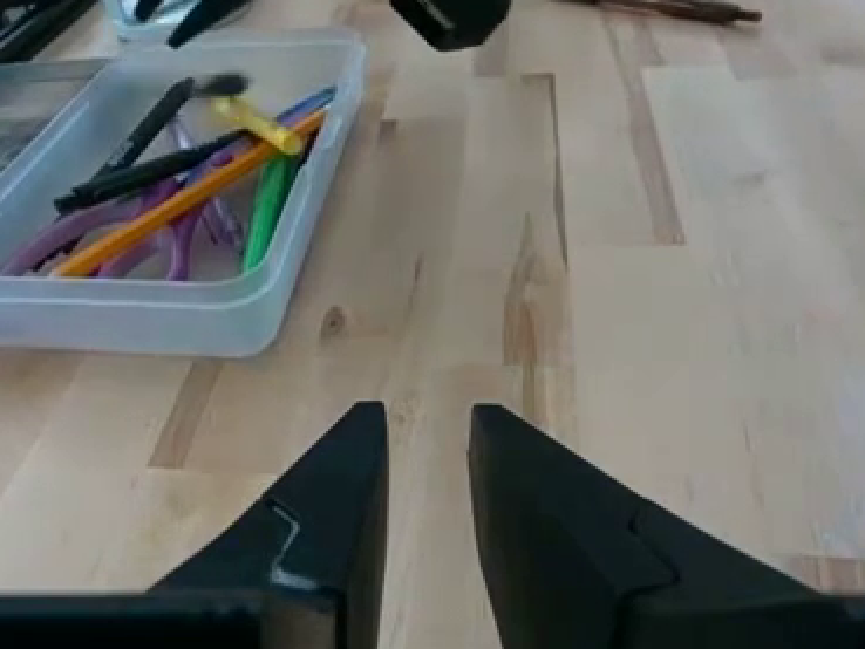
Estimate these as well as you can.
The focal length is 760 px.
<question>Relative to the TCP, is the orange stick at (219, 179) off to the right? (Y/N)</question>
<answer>N</answer>
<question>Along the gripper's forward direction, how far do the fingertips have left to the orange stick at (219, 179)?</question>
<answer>Close to 22.0 cm.</answer>
